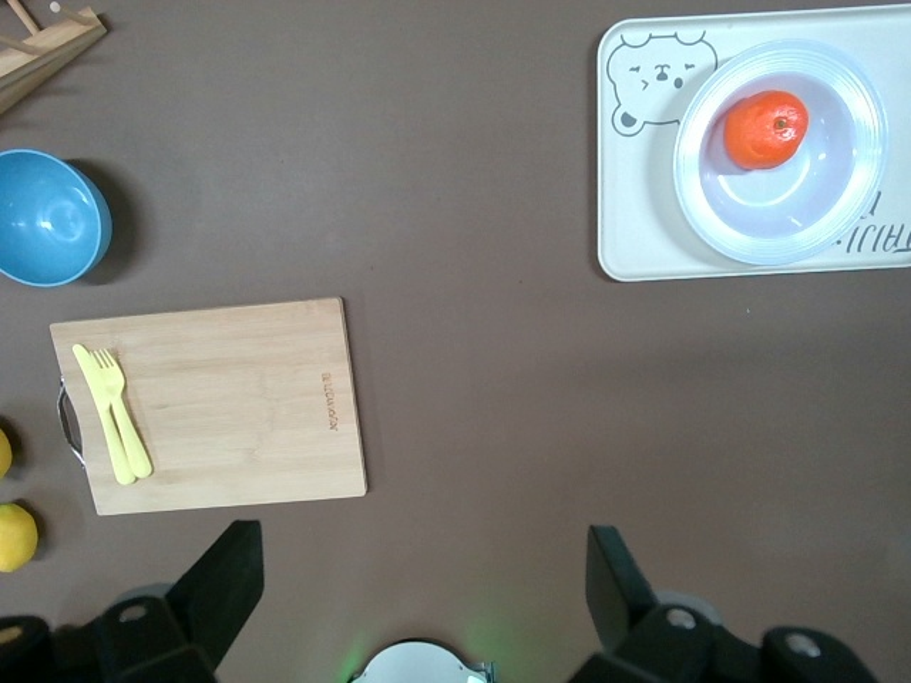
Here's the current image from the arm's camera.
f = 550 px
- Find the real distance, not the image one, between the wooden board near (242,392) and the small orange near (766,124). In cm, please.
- 61.7cm
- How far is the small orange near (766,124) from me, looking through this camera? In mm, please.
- 532mm
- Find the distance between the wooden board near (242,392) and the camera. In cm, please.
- 63.1cm
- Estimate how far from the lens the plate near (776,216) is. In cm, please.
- 60.4cm
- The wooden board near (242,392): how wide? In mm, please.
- 324mm
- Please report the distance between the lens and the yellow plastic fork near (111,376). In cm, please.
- 62.0cm
